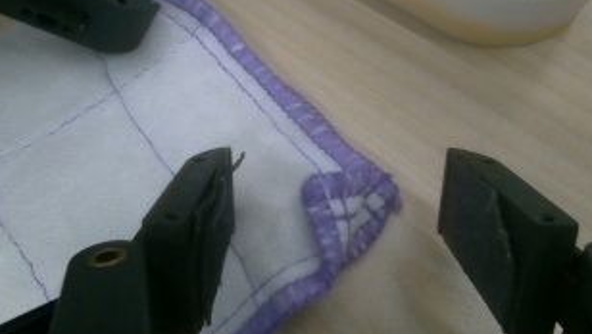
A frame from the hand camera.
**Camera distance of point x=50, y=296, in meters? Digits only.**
0.095

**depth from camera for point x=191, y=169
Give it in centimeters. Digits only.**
8.5

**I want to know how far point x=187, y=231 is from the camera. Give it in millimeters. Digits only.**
67

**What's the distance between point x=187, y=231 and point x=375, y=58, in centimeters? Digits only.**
9.7

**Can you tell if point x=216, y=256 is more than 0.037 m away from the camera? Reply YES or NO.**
YES

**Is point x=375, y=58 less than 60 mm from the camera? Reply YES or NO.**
NO

